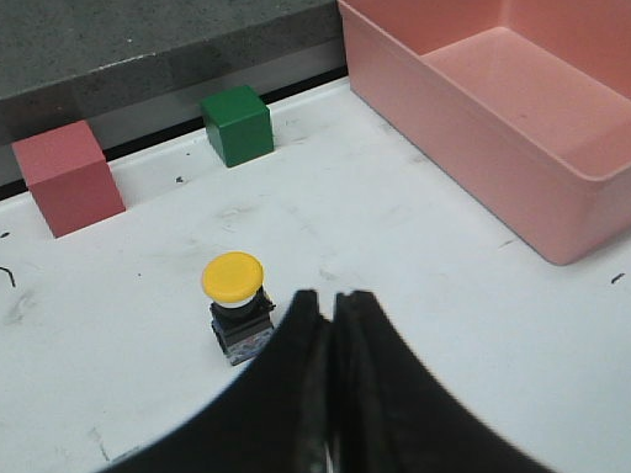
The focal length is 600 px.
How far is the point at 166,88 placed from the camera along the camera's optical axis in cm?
55.0

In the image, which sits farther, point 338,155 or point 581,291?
point 338,155

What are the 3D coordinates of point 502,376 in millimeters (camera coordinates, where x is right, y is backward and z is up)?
(124, -404, -92)

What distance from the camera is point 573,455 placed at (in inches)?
14.44

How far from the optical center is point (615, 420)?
0.38 metres

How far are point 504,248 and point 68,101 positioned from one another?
0.38m

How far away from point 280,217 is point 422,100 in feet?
0.52

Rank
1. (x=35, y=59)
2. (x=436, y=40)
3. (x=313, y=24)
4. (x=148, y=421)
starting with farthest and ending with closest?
1. (x=436, y=40)
2. (x=313, y=24)
3. (x=35, y=59)
4. (x=148, y=421)

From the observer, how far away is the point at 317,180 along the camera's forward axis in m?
0.54

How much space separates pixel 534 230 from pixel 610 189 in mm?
74

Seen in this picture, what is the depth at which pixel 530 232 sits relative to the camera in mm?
460

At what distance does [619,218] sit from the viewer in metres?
0.44

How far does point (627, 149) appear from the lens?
540 millimetres

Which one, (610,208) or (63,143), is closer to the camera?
(610,208)

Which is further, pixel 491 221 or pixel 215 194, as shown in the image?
pixel 215 194

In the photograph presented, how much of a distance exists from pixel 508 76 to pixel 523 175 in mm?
237

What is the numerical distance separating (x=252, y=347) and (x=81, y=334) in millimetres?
127

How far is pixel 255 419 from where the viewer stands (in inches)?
2.93

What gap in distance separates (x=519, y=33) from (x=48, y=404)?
23.69 inches

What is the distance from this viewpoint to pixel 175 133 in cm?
59.3

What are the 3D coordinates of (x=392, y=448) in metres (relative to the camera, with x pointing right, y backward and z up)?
(0.009, -0.070, -0.024)

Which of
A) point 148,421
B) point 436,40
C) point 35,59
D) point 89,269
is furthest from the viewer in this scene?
point 436,40

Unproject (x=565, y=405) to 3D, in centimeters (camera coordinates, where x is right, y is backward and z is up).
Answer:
(15.8, -38.7, -10.7)
